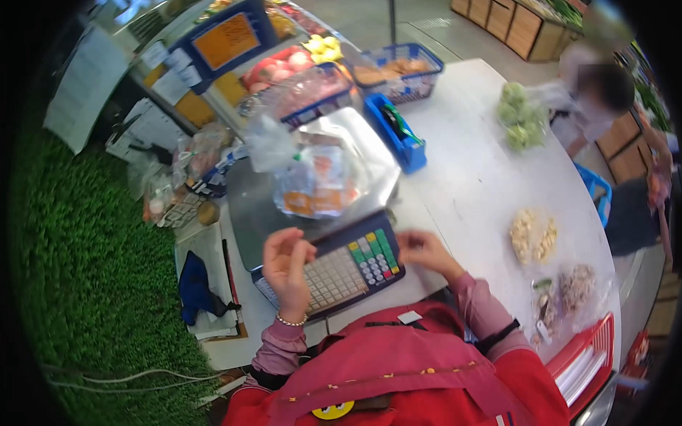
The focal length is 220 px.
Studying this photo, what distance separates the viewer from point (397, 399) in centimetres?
14.2

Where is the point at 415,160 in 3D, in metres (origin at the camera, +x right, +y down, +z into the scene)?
(0.181, -0.129, 0.515)

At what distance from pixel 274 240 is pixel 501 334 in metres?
0.421

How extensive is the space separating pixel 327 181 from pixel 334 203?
3.9 centimetres

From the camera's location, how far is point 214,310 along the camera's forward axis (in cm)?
51.4

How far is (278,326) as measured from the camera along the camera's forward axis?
0.316 m

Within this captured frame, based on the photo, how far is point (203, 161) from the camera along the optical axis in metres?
0.499

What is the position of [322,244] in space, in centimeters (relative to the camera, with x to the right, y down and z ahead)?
(-3.3, 5.6, 39.9)

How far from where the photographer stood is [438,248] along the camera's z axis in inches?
16.04

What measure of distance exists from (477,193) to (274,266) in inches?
20.36

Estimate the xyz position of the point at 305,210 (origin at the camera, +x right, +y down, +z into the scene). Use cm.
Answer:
(-6.1, -0.4, 37.9)

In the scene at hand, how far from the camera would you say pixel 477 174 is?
52.2 centimetres

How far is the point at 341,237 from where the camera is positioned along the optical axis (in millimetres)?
401

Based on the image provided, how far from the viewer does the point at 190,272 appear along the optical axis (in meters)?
0.564

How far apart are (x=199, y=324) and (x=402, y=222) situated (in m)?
0.662

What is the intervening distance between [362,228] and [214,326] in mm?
516

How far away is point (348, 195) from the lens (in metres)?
0.377

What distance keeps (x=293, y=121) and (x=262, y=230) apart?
11.61 inches
